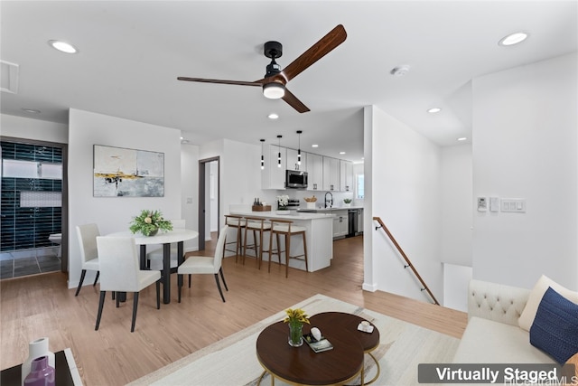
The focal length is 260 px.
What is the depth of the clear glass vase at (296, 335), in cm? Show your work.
Endpoints: (296, 324), (295, 347)
Actual span ~ 14.1 cm
Apparent span = sqrt((296 - 295)**2 + (347 - 324)**2) = 23 px
Depth = focal length * actual span / apparent span = 260 * 14.1 / 23 = 159.4 cm
